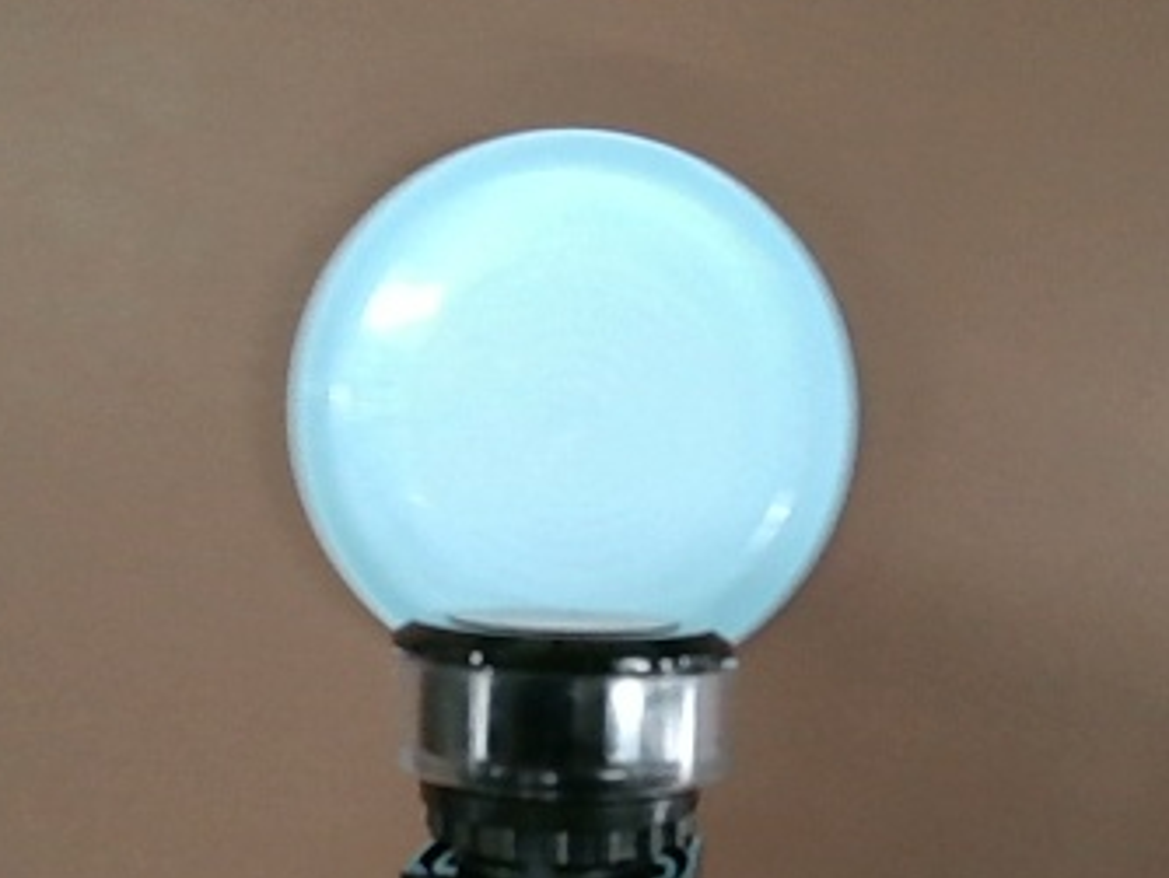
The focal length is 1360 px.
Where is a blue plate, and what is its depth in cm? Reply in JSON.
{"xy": [572, 383], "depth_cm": 46.2}
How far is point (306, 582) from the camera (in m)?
0.470
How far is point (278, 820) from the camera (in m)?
0.483
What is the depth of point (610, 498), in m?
0.471
